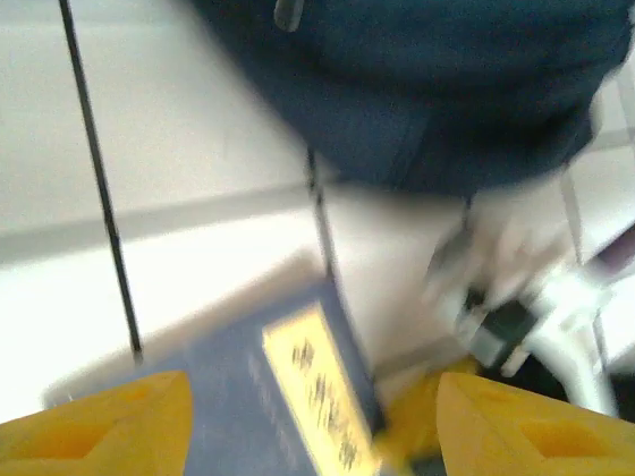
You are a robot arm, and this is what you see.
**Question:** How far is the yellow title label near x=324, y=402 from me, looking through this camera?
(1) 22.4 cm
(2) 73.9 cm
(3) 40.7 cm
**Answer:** 1

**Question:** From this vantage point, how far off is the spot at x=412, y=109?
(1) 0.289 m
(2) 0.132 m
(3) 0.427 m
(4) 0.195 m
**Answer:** 4

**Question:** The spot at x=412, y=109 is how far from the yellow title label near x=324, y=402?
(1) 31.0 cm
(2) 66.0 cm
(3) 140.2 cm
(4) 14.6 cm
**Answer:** 4

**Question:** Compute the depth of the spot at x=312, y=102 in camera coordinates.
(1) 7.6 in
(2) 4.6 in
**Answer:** 1

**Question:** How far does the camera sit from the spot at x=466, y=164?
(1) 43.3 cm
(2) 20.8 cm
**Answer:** 2

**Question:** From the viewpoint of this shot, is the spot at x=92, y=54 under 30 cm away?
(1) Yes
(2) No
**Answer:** 1

